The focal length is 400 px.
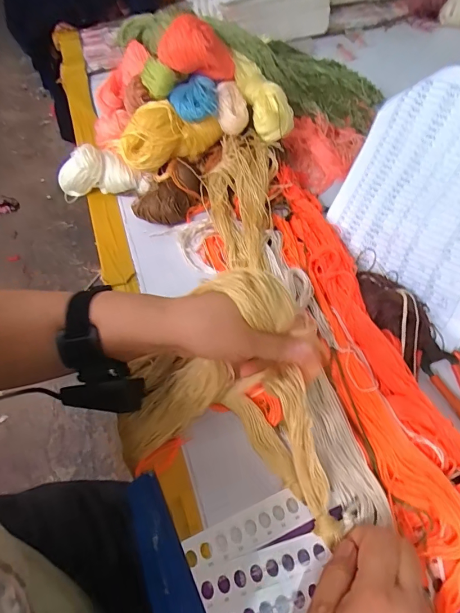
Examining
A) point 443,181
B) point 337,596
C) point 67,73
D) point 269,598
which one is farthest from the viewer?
point 67,73

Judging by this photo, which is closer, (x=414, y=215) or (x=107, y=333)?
(x=107, y=333)

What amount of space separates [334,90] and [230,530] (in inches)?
24.47

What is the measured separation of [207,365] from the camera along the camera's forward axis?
362mm

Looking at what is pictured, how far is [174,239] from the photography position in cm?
52.2

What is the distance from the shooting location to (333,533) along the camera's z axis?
32.3 centimetres

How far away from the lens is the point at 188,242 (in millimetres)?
522

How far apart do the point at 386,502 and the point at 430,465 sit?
49 millimetres

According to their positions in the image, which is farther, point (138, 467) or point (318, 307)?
point (318, 307)

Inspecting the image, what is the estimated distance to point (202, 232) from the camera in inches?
20.45

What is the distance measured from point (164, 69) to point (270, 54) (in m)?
0.179

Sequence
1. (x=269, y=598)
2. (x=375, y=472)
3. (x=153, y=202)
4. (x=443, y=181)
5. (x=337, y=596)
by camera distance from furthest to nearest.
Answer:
(x=153, y=202) → (x=443, y=181) → (x=375, y=472) → (x=269, y=598) → (x=337, y=596)

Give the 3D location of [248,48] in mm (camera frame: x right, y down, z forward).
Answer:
(25, -346, 537)

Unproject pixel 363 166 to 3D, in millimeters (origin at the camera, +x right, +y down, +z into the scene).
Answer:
(166, -174, 497)

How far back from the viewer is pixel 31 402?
3.265ft

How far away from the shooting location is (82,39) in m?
0.821

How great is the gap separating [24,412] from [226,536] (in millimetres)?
847

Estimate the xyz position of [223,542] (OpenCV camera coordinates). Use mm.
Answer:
(-5, 196, 332)

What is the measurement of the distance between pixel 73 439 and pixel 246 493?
31.84 inches

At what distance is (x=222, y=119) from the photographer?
1.654ft

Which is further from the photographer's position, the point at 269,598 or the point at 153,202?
the point at 153,202

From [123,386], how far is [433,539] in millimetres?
277

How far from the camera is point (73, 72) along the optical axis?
29.80 inches
